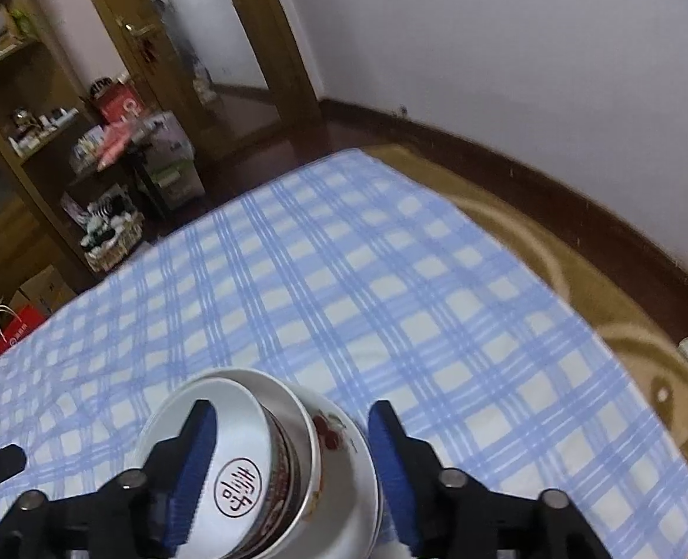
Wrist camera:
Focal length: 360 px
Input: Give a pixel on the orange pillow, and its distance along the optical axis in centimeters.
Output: There isn't an orange pillow in this view.
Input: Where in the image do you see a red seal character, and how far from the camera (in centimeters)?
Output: <229, 473>, 20.5 cm
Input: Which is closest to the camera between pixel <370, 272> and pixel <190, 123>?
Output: The closer one is pixel <370, 272>.
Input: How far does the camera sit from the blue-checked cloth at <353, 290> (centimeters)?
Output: The camera is 36.0 cm from the blue-checked cloth at <353, 290>.
